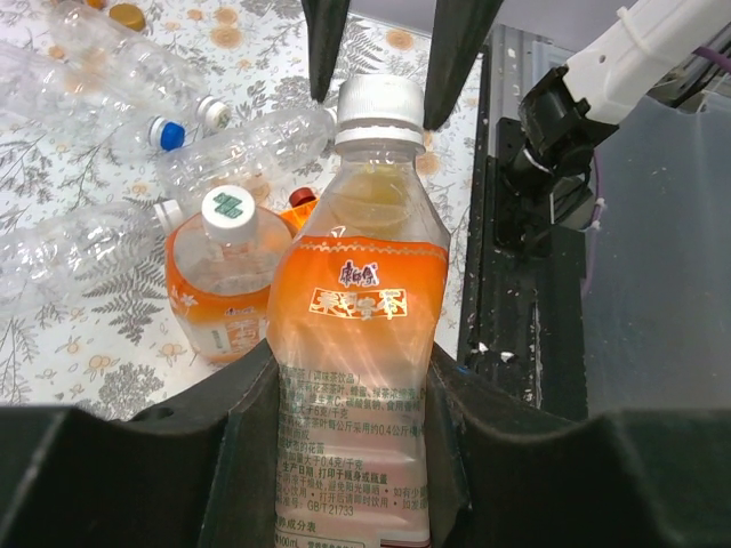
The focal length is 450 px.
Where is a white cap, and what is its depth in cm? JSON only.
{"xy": [230, 208], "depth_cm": 24.6}
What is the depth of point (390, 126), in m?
0.14
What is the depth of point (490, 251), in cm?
51.3
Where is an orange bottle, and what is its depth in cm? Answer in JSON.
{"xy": [359, 282], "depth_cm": 10.9}
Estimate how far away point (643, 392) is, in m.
0.47
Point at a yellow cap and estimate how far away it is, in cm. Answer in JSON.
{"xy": [128, 17], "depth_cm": 54.8}
